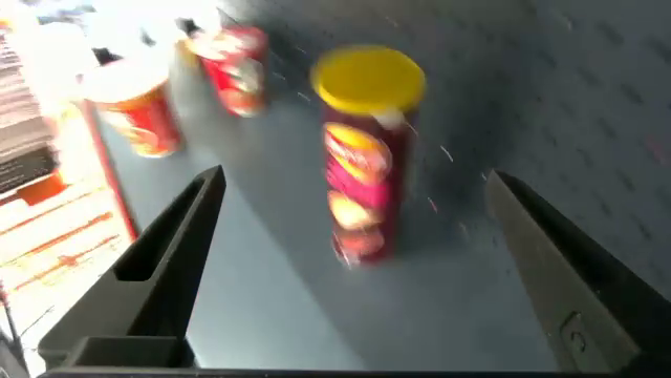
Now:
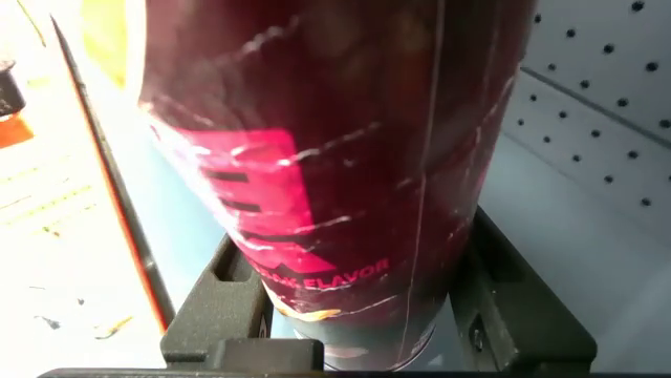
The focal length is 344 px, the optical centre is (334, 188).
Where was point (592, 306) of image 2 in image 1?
[447, 317]
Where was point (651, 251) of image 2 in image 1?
[494, 278]
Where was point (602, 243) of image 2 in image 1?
[464, 273]
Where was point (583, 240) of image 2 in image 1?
[451, 272]
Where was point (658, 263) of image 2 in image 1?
[497, 286]
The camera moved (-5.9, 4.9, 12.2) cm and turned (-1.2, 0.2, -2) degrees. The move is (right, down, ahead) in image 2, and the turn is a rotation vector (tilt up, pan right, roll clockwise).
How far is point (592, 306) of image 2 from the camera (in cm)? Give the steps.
Same point in image 1: (447, 317)
Lens distortion: small
Without the rotation = (447, 317) rotated by (1.2, -0.2, 2) degrees = (440, 313)
Shift in x = 440 - 592 = -152 px
Pixels from centre = 440 - 334 = 106 px
Depth = (focal length × move right - pixels from centre × move ahead) / shift = (344 × (-5.9) - 106 × 12.2) / (-152) = (-2029.6 - 1293.2) / (-152) = -3322.8 / (-152) = 21.9 cm
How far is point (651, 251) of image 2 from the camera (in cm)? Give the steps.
Same point in image 1: (494, 278)
Lens distortion: small
Without the rotation = (494, 278) rotated by (1.2, -0.2, 2) degrees = (489, 276)
Shift in x = 489 - 651 = -162 px
Pixels from centre = 489 - 334 = 155 px
Depth = (focal length × move right - pixels from centre × move ahead) / shift = (344 × (-5.9) - 155 × 12.2) / (-162) = (-2029.6 - 1891) / (-162) = -3920.6 / (-162) = 24.2 cm
